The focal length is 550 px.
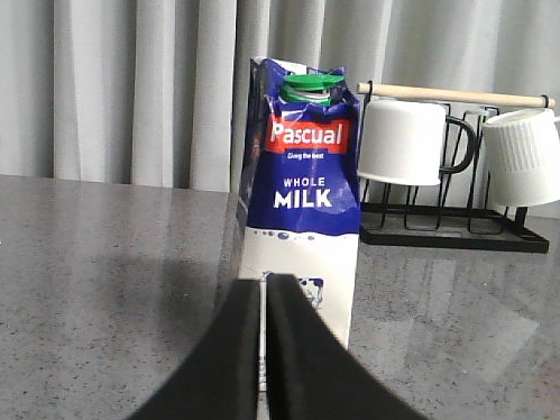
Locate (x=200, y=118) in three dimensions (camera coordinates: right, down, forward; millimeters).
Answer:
(-112, -129, 766)

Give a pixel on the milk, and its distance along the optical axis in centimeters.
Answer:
(302, 190), 30.8 centimeters

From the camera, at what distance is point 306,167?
0.308 metres

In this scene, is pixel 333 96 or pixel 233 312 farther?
pixel 333 96

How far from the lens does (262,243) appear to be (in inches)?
12.21

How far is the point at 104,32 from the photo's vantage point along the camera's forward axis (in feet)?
2.435

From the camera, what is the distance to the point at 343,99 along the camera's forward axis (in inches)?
12.30

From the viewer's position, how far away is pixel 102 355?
36.5 cm

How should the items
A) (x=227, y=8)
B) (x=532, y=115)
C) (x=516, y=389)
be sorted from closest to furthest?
(x=516, y=389) → (x=532, y=115) → (x=227, y=8)

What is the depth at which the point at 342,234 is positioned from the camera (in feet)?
1.042

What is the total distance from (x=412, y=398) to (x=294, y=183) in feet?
0.532

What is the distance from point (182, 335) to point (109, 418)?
0.096 m

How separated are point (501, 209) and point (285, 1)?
0.410m

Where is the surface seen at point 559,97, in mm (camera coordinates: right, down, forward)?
(394, -159, 778)

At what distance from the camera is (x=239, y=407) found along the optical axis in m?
0.072

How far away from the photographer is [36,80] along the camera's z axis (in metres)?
0.760

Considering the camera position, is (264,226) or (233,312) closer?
(233,312)

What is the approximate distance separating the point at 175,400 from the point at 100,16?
756mm
